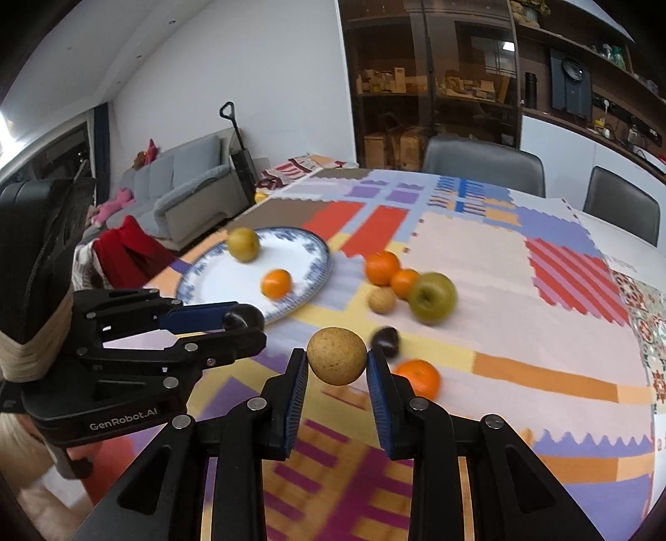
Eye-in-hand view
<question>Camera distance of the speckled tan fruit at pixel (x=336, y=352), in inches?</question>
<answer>About 4.3 inches</answer>
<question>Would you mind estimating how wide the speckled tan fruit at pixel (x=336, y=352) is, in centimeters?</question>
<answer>About 2.7 centimeters</answer>
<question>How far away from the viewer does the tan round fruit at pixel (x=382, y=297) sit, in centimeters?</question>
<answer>About 24.7 centimeters</answer>
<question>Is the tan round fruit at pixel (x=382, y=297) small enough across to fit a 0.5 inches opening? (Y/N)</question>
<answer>N</answer>
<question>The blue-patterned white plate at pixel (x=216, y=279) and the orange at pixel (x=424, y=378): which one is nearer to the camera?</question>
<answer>The orange</answer>
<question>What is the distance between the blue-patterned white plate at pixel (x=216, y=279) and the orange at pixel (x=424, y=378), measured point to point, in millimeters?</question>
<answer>About 296 millimeters</answer>
